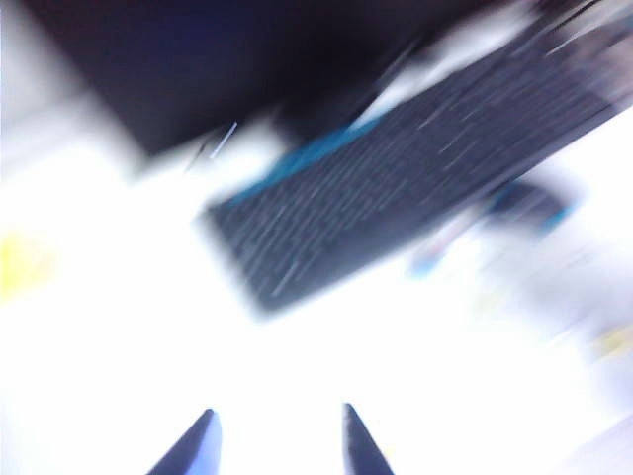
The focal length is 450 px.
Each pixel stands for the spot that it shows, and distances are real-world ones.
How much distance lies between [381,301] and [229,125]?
215 millimetres

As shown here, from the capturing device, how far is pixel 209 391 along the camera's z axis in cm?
37.0

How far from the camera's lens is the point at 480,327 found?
36.0 centimetres

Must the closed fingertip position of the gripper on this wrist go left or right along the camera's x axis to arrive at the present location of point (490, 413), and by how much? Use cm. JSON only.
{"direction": "right", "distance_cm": 12.8}

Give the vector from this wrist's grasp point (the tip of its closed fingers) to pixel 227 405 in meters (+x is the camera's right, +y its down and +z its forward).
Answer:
(-0.068, 0.095, 0.266)

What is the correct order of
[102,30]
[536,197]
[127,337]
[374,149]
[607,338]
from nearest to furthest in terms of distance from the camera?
[102,30] < [607,338] < [536,197] < [127,337] < [374,149]

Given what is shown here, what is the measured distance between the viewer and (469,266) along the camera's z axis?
1.275 ft

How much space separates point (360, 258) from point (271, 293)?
8.3 cm

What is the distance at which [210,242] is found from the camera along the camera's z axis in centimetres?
45.6

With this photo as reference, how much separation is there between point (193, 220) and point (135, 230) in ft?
0.208

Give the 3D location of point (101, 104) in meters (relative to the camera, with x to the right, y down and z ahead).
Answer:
(-0.174, -0.104, 0.351)

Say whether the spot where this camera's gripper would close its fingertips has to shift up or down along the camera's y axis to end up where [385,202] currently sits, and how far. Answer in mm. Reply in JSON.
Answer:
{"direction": "up", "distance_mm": 72}

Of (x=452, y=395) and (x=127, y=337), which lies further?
(x=127, y=337)

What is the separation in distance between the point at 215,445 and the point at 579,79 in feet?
1.653

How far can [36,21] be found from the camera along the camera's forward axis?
11.41 inches

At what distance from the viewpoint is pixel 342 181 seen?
431 millimetres

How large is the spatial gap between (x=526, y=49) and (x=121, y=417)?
53.4 centimetres

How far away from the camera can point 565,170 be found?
42.8 cm

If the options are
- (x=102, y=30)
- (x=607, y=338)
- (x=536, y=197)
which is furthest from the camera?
(x=536, y=197)

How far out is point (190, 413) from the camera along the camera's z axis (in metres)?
0.362

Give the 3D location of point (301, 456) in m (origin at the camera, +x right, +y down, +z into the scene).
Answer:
(-0.017, 0.160, 0.331)

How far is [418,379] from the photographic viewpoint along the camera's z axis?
13.64 inches

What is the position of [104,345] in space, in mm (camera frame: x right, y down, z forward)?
(-200, 97, 409)

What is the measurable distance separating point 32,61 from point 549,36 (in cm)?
53.6

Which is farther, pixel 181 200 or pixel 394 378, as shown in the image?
pixel 181 200

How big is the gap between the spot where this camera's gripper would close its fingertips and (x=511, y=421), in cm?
28.2

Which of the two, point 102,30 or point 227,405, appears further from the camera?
point 227,405
